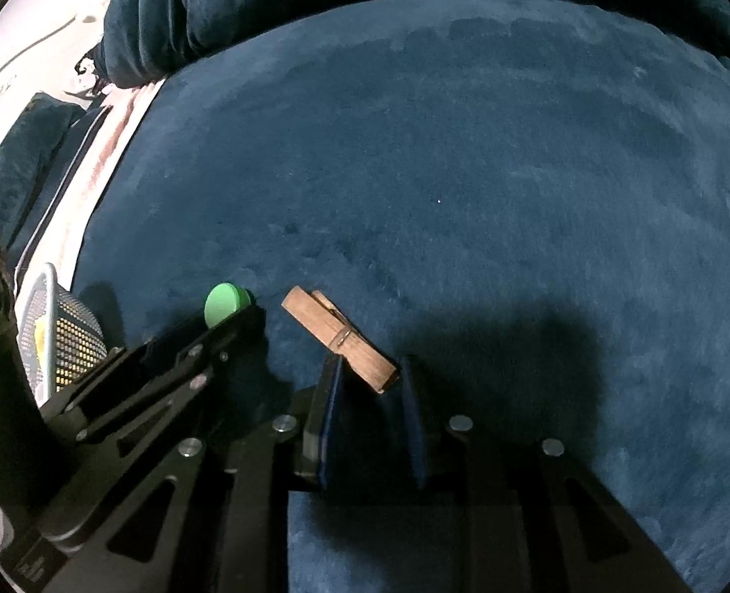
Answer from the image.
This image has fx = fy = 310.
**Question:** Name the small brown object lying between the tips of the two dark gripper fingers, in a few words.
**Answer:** a wooden clothespin

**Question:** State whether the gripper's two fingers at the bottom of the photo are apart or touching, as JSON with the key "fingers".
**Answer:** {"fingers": "apart"}

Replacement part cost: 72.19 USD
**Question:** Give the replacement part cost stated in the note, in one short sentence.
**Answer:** The replacement part costs 72.19 USD.

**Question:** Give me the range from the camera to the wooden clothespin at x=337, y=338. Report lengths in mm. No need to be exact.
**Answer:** 132 mm.

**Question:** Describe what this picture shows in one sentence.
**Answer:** A black robotic gripper reaches toward a wooden clothespin on a dark blue plush fabric, with a round green object and part of a mesh basket off to the left.

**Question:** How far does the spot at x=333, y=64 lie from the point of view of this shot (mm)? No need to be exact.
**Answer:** 217 mm.

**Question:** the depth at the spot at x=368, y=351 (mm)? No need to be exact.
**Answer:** 127 mm.

